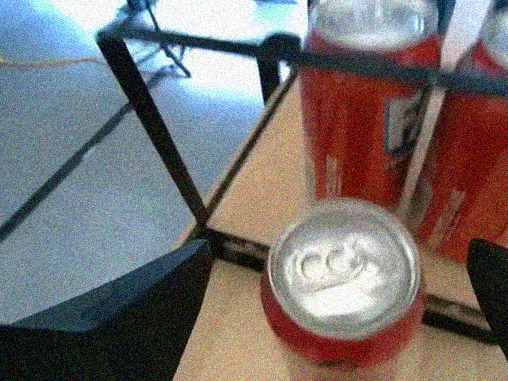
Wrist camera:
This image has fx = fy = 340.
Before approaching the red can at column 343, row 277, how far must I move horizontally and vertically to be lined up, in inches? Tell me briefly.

About 0.2 inches to the right and 0.5 inches down.

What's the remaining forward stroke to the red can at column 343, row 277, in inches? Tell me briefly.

Looks like 0.3 inches.

